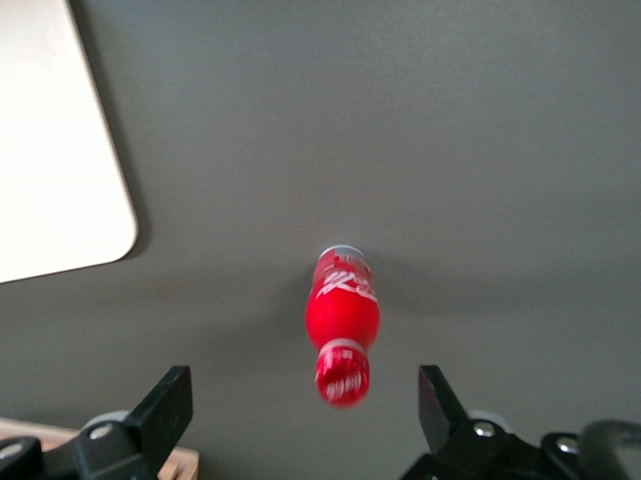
Relative to the camera, the spot at x=200, y=396 sits at a depth of 39.1 cm.
The extra depth of the bottle at x=342, y=318 over the spot at x=468, y=442 is 13.6 cm.
The distance from the camera to the spot at x=81, y=61 is 32.2 cm.
Of the spot at x=576, y=19 and the spot at x=224, y=389, the one farther from the camera is the spot at x=224, y=389.
The direct distance between the bottle at x=342, y=318 and the spot at x=200, y=396 works out to 24.3 cm.
The distance between the lens and the spot at x=22, y=332 is 37.8 cm.
The actual distance between the spot at x=576, y=19 and the spot at x=468, y=442 is close to 35.4 cm.
The spot at x=62, y=314 has a depth from the camera of 37.3 cm.
